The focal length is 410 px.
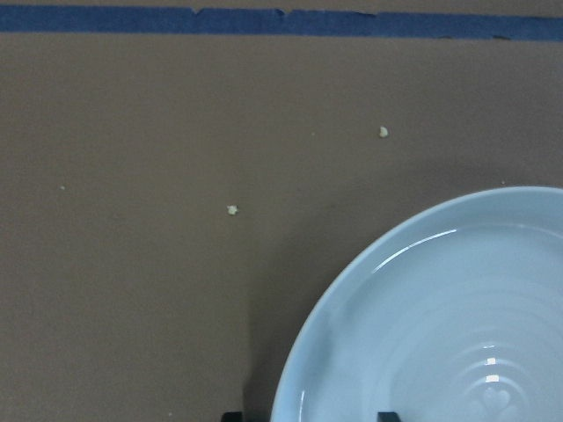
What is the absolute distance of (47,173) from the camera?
0.480ft

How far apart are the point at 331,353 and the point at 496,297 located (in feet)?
0.228

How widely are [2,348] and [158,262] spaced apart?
64 millimetres

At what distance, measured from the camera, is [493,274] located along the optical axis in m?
0.161

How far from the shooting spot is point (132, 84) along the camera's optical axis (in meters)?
0.148

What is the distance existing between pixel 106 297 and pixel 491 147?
16.0 centimetres

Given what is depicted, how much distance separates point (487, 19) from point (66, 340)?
203 millimetres

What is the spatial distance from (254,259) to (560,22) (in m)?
0.157

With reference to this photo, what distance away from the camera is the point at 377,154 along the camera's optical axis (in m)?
0.160

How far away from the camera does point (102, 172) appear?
14.8cm

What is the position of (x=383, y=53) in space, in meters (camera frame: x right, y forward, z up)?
(0.039, 0.158, 0.062)

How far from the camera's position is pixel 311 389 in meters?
0.153

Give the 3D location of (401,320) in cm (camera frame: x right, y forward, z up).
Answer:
(4.6, 15.8, -4.1)

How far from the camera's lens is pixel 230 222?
15.4cm

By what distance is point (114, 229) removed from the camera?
5.90 inches

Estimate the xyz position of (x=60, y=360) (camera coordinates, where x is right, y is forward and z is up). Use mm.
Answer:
(-81, 150, -54)

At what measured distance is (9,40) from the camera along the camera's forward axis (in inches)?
5.63

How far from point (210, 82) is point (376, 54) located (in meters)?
0.065
